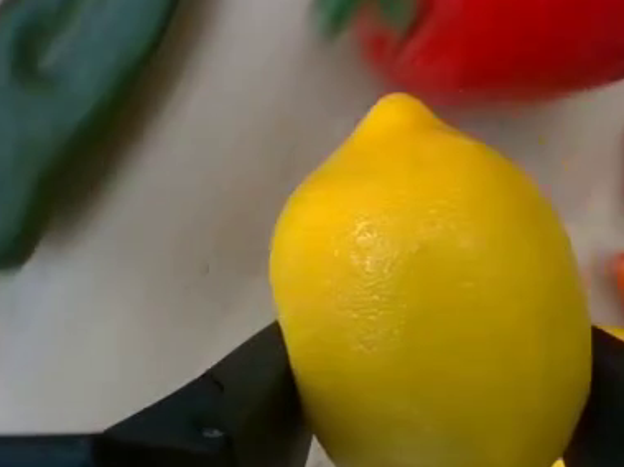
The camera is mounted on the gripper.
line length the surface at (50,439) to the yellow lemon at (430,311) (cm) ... 4.6
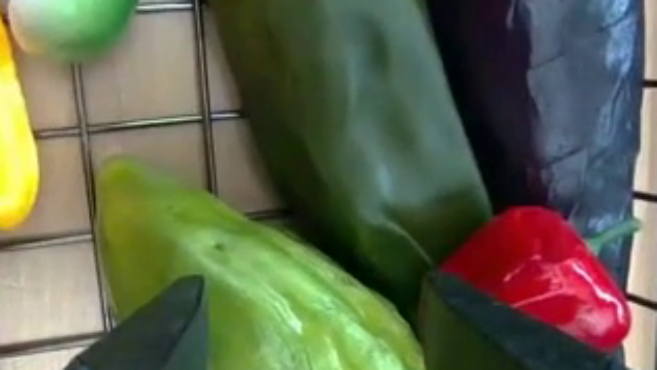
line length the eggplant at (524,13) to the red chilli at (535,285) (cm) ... 5.2
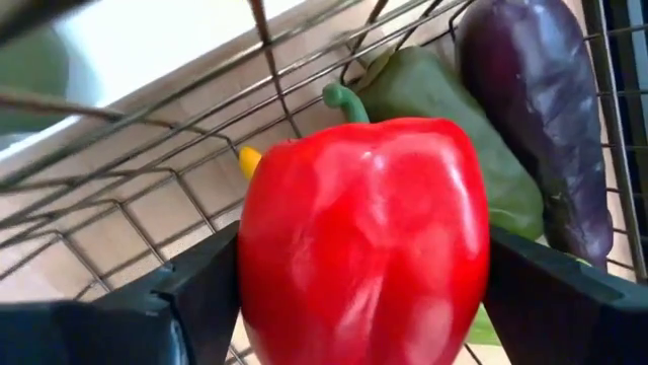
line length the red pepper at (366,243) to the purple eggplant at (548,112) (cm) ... 10.7
